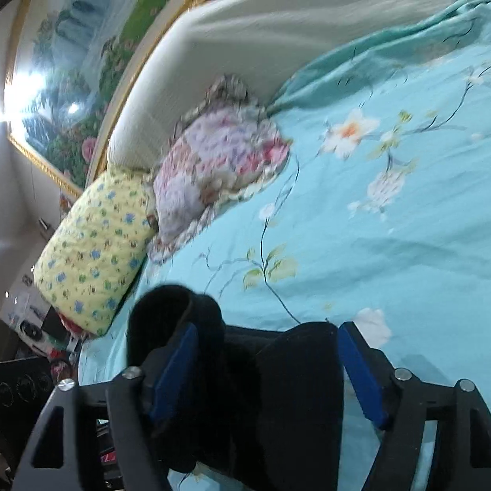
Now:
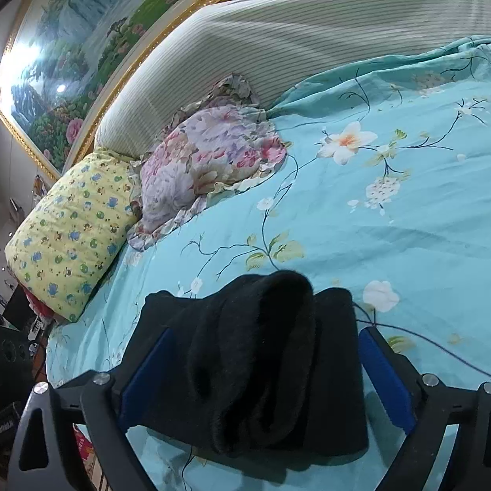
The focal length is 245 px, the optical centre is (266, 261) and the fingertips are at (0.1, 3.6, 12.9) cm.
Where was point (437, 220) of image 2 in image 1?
[446, 227]
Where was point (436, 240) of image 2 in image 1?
[443, 255]
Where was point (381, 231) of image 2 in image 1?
[379, 244]
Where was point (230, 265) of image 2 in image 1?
[231, 282]
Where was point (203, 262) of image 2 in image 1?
[209, 278]
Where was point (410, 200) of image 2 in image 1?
[416, 199]
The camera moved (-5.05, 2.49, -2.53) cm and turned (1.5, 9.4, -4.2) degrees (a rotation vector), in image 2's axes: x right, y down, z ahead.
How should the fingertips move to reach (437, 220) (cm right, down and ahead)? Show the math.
Same point in image 1: (446, 227)
Lens distortion: too large to triangulate
Depth ~ 17.8 cm
Right of the camera ~ 15.4 cm
Down from the camera ~ -3.7 cm
From the fingertips = (right, down, depth) - fingertips = (15.4, -3.7, 17.8) - (0.1, 3.6, 12.9) = (15.3, -7.3, 4.9) cm
Would closing now pinch that exact spot? no
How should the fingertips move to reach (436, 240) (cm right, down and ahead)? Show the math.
Same point in image 1: (443, 255)
Lens distortion: too large to triangulate
Depth ~ 17.0 cm
Right of the camera ~ 14.4 cm
Down from the camera ~ -1.8 cm
From the fingertips = (right, down, depth) - fingertips = (14.4, -1.8, 17.0) - (0.1, 3.6, 12.9) = (14.3, -5.4, 4.1) cm
Would closing now pinch that exact spot? no
